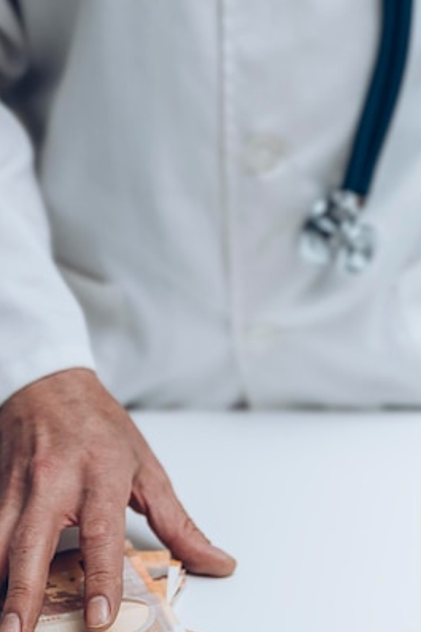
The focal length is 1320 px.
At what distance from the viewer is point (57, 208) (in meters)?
1.26

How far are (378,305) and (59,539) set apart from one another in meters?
0.40

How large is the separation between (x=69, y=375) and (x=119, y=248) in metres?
0.18

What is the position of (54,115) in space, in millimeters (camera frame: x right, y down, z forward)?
(-144, -186, 1226)

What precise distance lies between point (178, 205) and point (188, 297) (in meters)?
0.09

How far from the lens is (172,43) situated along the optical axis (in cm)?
117

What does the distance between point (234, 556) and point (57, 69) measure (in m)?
0.51

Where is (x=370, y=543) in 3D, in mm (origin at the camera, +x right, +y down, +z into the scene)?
(126, 179, 1039)

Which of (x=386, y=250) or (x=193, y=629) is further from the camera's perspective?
(x=386, y=250)

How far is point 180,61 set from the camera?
3.85 feet

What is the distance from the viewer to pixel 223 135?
1.20 metres

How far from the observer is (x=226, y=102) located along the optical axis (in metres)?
1.19

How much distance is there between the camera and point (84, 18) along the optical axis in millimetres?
1174

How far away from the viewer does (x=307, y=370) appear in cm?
129

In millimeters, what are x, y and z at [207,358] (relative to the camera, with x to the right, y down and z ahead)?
(-3, 41, 1275)

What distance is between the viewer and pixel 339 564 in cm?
101

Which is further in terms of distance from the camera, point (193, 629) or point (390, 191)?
point (390, 191)

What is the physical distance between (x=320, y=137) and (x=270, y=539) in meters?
0.38

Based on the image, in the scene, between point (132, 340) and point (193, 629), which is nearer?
point (193, 629)

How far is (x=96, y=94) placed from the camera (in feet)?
3.92

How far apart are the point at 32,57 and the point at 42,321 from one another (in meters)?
0.30
